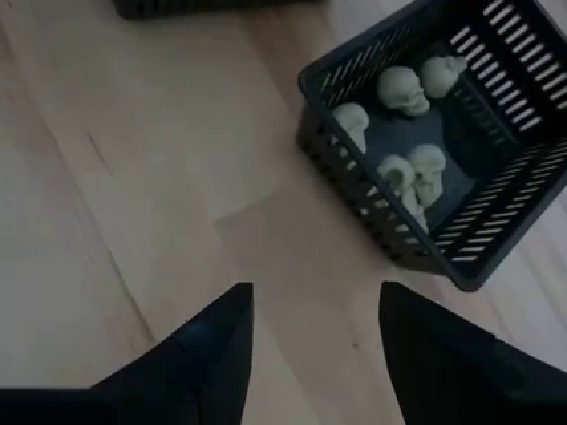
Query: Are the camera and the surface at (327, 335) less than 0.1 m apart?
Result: No
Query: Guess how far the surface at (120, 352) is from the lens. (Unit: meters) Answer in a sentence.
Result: From the viewpoint of this photo, the surface at (120, 352) is 0.173 m away.
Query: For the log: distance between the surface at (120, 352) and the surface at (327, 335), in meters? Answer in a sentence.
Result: Going straight from the surface at (120, 352) to the surface at (327, 335) covers 0.092 m.
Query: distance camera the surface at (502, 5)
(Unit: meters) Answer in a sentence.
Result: Judging by eye, the surface at (502, 5) is 0.240 m from the camera.
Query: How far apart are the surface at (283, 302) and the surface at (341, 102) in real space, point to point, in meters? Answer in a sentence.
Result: The segment joining the surface at (283, 302) and the surface at (341, 102) has a length of 0.109 m.
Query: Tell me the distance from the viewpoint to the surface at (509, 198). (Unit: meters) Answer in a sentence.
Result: Relative to the camera, the surface at (509, 198) sits at a depth of 0.222 m.
